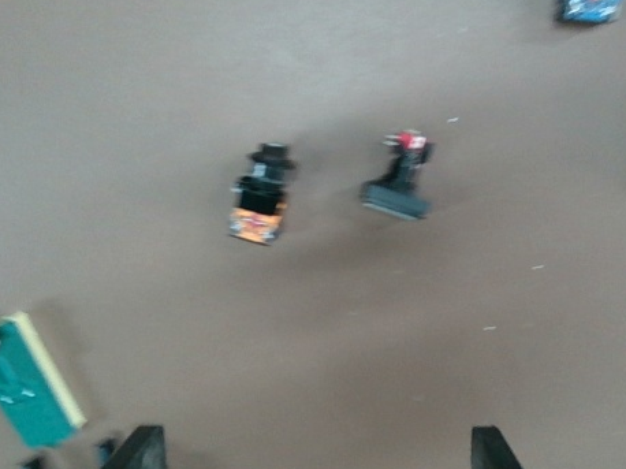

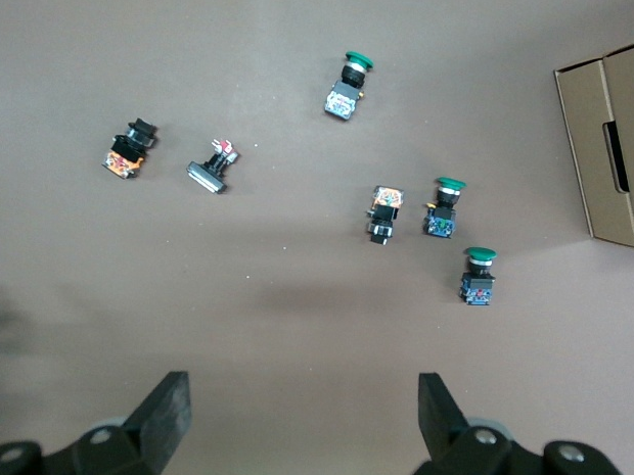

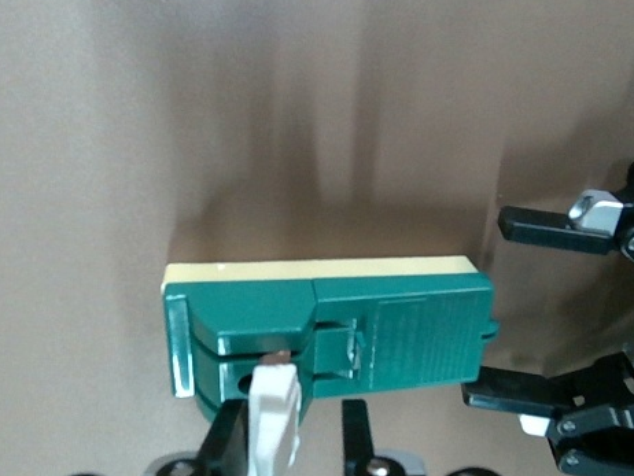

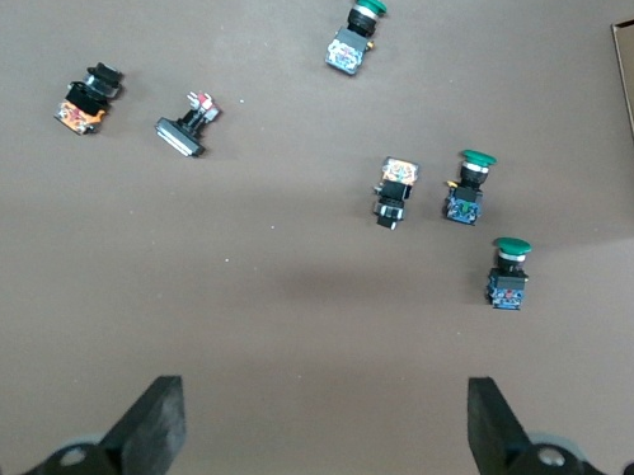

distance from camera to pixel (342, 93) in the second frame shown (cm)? 49.7 centimetres
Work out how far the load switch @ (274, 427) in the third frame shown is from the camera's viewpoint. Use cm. 15.2 centimetres
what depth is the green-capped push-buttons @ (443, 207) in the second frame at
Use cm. 53.4 centimetres
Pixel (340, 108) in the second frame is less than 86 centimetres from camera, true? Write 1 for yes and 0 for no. 1
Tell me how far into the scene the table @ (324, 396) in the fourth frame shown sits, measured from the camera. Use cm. 62.3 centimetres
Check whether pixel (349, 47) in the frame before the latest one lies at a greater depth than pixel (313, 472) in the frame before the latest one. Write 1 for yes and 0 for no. 0
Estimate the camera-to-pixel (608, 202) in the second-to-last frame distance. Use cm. 18.3 centimetres
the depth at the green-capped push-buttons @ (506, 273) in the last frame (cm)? 54.7 centimetres
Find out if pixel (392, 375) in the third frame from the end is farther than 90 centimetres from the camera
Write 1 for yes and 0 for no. 0
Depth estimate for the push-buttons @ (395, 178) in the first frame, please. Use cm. 40.7 centimetres
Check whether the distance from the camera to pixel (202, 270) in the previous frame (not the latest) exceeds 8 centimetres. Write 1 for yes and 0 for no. 1
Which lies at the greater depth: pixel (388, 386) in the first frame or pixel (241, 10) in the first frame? pixel (388, 386) in the first frame
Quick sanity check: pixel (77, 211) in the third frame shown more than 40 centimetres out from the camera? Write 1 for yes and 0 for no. 0
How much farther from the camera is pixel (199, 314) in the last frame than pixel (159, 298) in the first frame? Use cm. 13.6 centimetres
